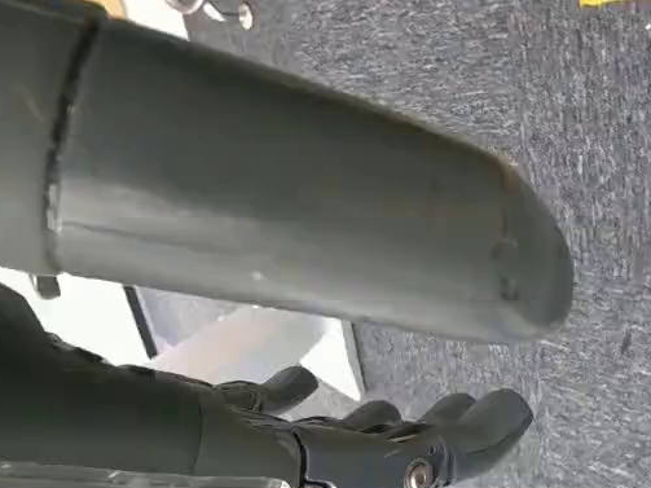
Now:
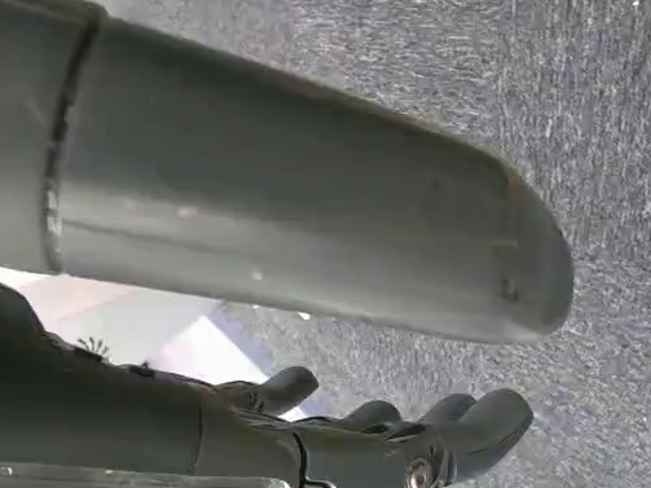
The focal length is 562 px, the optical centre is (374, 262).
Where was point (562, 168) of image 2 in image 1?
[601, 202]
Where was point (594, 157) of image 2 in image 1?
[634, 185]
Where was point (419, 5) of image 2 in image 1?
[431, 70]
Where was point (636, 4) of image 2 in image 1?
[648, 28]
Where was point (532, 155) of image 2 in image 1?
[567, 194]
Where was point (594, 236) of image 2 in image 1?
[649, 266]
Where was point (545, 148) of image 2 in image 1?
[580, 184]
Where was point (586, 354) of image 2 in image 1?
out of view
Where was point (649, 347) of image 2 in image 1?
out of view
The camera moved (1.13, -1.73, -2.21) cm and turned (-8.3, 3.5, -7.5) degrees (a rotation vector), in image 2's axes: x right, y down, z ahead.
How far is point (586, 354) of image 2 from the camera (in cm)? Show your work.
Match in image 1: out of view, so can't triangulate
Depth by eye ≈ 71.9 cm
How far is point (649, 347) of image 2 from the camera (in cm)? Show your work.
Match in image 1: out of view, so can't triangulate
Depth by eye ≈ 64.7 cm
